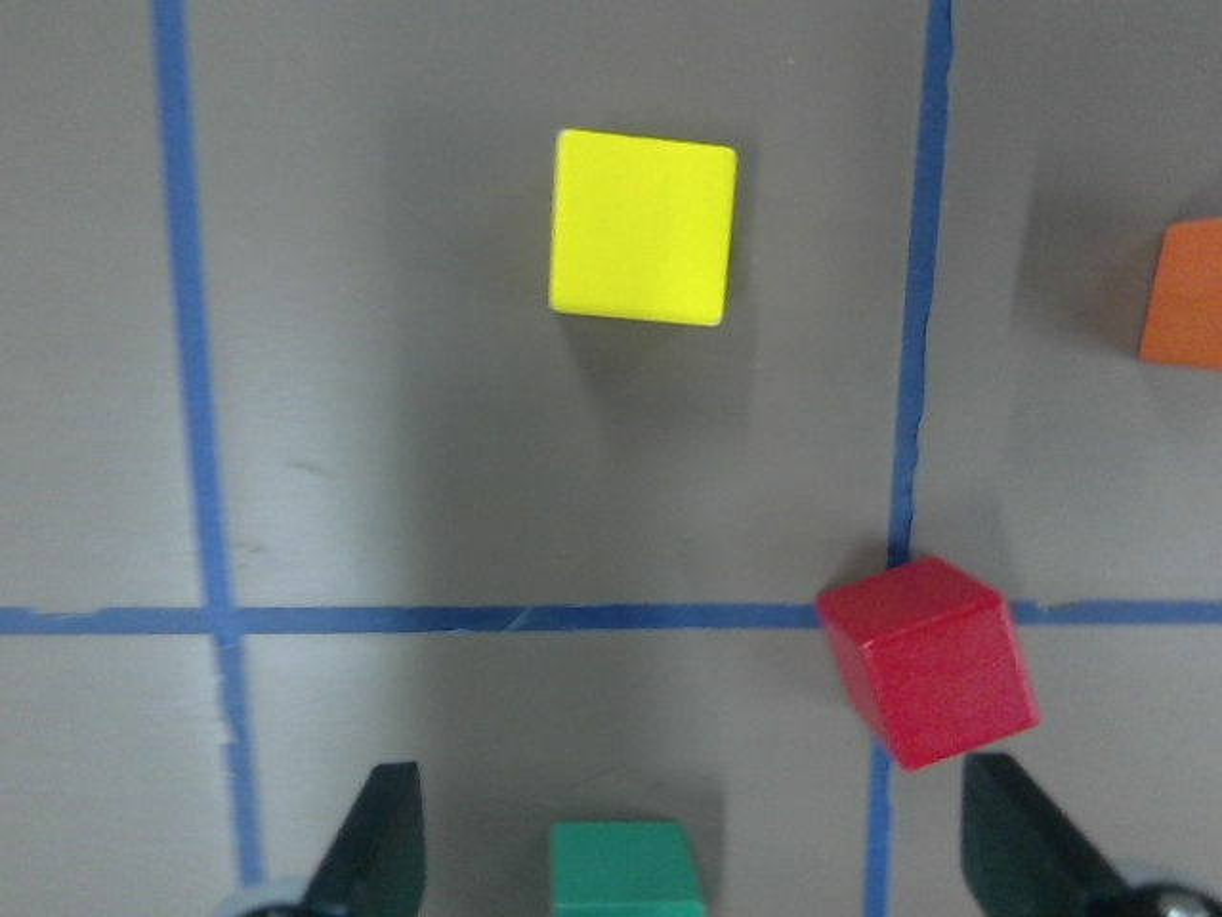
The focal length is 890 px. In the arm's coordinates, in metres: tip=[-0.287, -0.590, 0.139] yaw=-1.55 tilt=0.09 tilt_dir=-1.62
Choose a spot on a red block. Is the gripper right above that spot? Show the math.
Red block: pixel (923, 640)
Where the gripper would land: (614, 571)
Gap right in the picture ≈ 0.093 m
Gap up in the picture ≈ -0.015 m
Picture right, in the arm's axes = (cos(yaw), sin(yaw)) = (cos(-1.55), sin(-1.55)) = (0.021, -1.000)
Picture up, in the arm's axes = (-sin(yaw), cos(yaw)) = (1.000, 0.021)
Move = gap right × picture right + gap up × picture up = 0.093 × (0.021, -1.000) + (-0.015) × (1.000, 0.021) = (-0.013, -0.093) m
Target = tip + move = (-0.287, -0.590) + (-0.013, -0.093) = (-0.300, -0.683) m
Distance to move = √((-0.013)² + (-0.093)²) = 0.094 m
Lined up (within 0.02 m)? 0.094 ≥ 0.02, so no
